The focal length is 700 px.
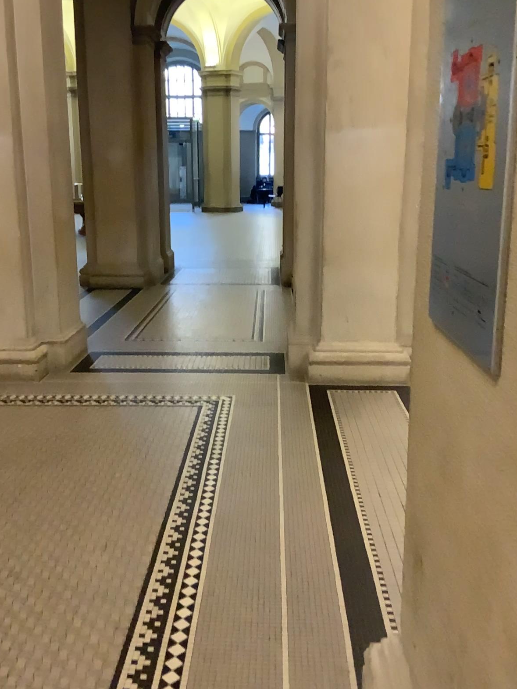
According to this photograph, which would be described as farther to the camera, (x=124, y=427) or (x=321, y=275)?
(x=321, y=275)

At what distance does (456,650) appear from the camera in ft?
4.24

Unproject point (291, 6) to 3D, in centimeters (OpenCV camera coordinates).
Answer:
(23, -227, 459)

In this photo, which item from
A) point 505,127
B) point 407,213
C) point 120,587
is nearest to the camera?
point 505,127

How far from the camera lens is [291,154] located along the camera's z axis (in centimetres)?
489

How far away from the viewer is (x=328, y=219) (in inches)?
187

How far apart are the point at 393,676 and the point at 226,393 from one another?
9.69 feet

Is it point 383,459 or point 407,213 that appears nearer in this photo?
point 383,459

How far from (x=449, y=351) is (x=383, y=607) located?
4.77ft

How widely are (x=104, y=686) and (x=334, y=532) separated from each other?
118 cm

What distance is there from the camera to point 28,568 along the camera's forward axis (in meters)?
2.65

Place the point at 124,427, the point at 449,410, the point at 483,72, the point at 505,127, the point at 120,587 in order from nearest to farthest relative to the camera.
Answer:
1. the point at 505,127
2. the point at 483,72
3. the point at 449,410
4. the point at 120,587
5. the point at 124,427

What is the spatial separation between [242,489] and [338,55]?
2.88 m

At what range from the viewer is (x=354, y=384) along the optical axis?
4.87 m

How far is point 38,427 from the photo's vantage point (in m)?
4.08

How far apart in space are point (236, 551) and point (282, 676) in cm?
71

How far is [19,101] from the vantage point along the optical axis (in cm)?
470

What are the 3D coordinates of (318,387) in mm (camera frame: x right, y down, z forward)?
(410, 294, 4845)

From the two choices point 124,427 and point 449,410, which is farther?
point 124,427

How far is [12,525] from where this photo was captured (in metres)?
2.96

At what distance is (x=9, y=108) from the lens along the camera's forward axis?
183 inches

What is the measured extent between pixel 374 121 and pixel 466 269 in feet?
12.2

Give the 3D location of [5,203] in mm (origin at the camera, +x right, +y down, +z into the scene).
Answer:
(-1758, -982, 4790)
